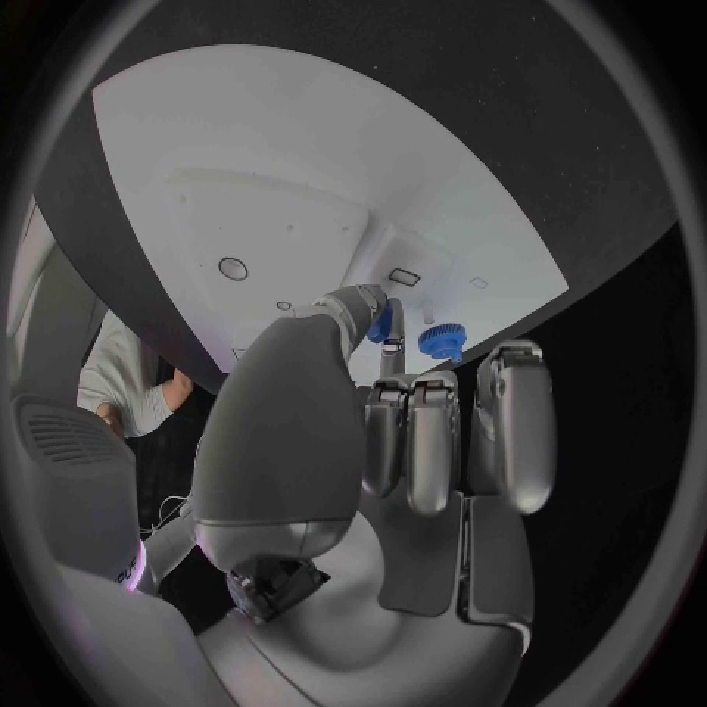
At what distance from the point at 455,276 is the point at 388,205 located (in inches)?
3.15

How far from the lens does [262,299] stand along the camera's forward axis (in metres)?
0.151

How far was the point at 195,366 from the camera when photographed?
311 millimetres

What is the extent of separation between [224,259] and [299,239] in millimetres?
54

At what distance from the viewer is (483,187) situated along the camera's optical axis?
80 mm

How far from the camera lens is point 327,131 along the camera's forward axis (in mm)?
63

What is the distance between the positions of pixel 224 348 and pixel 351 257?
0.219 meters

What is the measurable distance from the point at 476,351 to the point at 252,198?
1.028 ft

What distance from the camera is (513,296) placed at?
0.160 m

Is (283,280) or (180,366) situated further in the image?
(180,366)

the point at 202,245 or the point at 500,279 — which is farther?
the point at 500,279

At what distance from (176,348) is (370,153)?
340 millimetres

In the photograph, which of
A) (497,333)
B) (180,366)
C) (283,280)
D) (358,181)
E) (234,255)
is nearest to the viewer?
(358,181)

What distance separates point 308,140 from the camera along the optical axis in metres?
0.065

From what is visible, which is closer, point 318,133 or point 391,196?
point 318,133

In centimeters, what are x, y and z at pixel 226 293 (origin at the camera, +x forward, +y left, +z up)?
(13.9, 10.4, 3.9)

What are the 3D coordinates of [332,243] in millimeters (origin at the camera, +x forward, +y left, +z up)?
(110, 14, 52)

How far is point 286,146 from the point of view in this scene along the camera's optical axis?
66 millimetres

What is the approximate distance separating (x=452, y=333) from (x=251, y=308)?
0.204 m

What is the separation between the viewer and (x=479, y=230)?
0.341 ft

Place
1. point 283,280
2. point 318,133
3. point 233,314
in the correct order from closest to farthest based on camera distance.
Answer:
1. point 318,133
2. point 283,280
3. point 233,314

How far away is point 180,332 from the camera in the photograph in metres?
0.201

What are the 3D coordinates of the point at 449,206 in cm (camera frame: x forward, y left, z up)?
(9.3, -5.3, 6.6)
